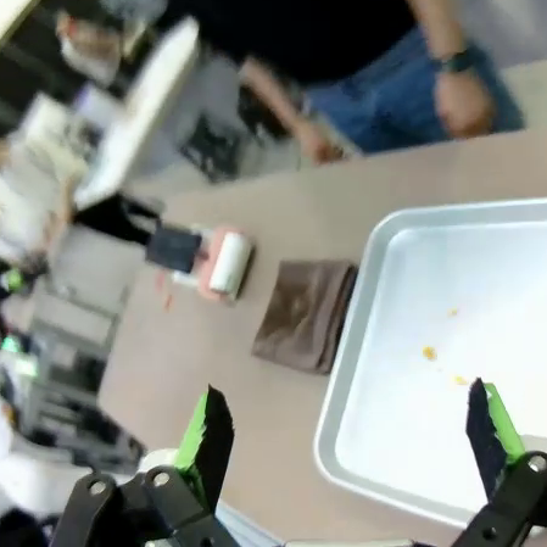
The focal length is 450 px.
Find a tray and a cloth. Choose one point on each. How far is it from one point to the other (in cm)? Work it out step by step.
Tray: at (485, 288), depth ≈ 48.3 cm
Cloth: at (299, 334), depth ≈ 61.8 cm
Gap across the image ≈ 23.1 cm
Depth gap = 61.8 - 48.3 = 13.5 cm
Straight-line distance = √(gap across the image² + depth gap²) = √(23.1² + 13.5²) = 26.8 cm
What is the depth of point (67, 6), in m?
4.030
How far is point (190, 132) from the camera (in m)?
2.591
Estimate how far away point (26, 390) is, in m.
1.830
